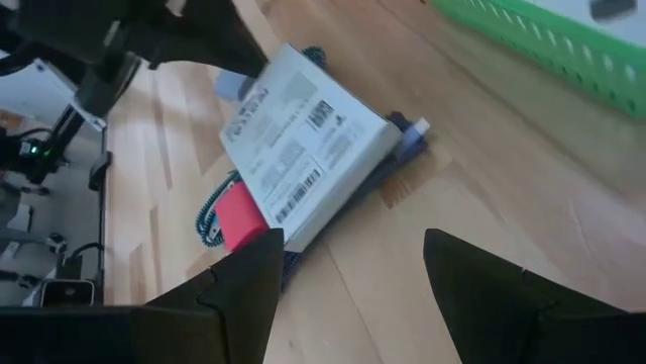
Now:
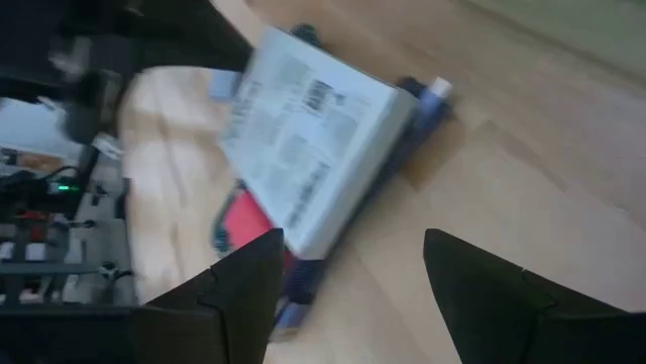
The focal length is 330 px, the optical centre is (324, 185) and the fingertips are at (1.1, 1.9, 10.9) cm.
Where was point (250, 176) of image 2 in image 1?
[247, 171]
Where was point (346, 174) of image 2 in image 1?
[337, 184]
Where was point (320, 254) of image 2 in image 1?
[301, 248]
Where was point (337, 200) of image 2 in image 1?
[324, 204]
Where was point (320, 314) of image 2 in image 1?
[290, 303]
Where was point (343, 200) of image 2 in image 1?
[328, 205]
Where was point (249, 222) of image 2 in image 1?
[239, 213]
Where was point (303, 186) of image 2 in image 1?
[296, 188]
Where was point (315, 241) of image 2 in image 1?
[299, 236]
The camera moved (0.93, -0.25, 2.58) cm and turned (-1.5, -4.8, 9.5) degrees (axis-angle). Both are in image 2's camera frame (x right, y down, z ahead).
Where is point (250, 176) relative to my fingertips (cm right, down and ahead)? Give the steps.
Match in image 1: (247, 171)
Lens distortion: small
Corrected for the turn = (247, 171) rotated by (1.5, 4.8, -9.5) degrees = (274, 173)
Disparity in x = 274 - 250 = 24 px
Pixels from centre = 274 - 324 = -50 px
Depth = (focal length × move right - pixels from centre × move ahead) / disparity = (330 × 0.93 - (-50) × 2.58) / 24 = (306.9 - (-129)) / 24 = 435.9 / 24 = 18.2 cm
Right of the camera = (x - centre x) × depth / focal length = (250 - 324) × 18.2 / 330 = -4.1 cm
Down from the camera = (y - centre y) × depth / focal length = (176 - 185) × 18.2 / 330 = -0.5 cm
Offset = (right, down, depth) - fingertips = (-4.1, -0.5, 18.2) - (1.1, 1.9, 10.9) = (-5.2, -2.4, 7.3) cm
Between the fingers? no
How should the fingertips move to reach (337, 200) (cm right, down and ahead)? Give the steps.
Match in image 1: (324, 204)
Lens distortion: small
Corrected for the turn = (324, 204) rotated by (1.5, 4.8, -9.5) degrees = (354, 193)
Disparity in x = 354 - 337 = 17 px
Pixels from centre = 354 - 324 = 30 px
Depth = (focal length × move right - pixels from centre × move ahead) / disparity = (330 × 0.93 - 30 × 2.58) / 17 = (306.9 - 77.4) / 17 = 229.5 / 17 = 13.5 cm
Right of the camera = (x - centre x) × depth / focal length = (337 - 324) × 13.5 / 330 = 0.5 cm
Down from the camera = (y - centre y) × depth / focal length = (200 - 185) × 13.5 / 330 = 0.6 cm
Offset = (right, down, depth) - fingertips = (0.5, 0.6, 13.5) - (1.1, 1.9, 10.9) = (-0.6, -1.3, 2.6) cm
Between the fingers? no
